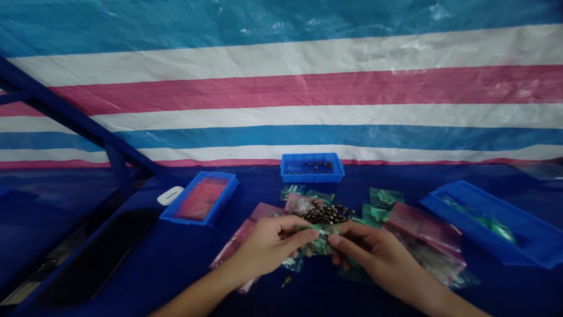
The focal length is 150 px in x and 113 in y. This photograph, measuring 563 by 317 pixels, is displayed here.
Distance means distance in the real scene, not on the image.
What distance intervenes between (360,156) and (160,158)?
586 millimetres

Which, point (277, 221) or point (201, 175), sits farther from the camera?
point (201, 175)

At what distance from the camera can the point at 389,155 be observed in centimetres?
38.1

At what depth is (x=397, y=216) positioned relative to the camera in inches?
11.15

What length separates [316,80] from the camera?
273 mm

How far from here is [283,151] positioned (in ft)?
1.355

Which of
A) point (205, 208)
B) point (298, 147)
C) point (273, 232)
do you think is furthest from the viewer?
point (298, 147)

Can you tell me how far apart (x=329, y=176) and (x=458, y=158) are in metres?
0.350

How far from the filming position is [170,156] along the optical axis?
0.442m

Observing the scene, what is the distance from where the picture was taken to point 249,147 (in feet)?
1.356

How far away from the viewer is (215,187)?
34.9 cm

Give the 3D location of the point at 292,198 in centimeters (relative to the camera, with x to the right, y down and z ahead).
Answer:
(2.4, 11.5, 31.8)

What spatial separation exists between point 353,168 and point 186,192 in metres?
0.452

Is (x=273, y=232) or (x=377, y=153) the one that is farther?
(x=377, y=153)

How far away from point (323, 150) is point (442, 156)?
292 mm

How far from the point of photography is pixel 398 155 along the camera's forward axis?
374 mm

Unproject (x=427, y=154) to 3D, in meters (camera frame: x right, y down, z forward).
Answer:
(0.365, -0.014, 0.362)

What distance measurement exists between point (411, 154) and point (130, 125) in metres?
0.702

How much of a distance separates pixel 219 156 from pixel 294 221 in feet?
1.078

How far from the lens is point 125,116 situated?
339mm

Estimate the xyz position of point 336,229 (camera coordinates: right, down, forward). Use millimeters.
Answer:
(81, 137, 215)

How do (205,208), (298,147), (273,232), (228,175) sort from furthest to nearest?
1. (298,147)
2. (228,175)
3. (205,208)
4. (273,232)
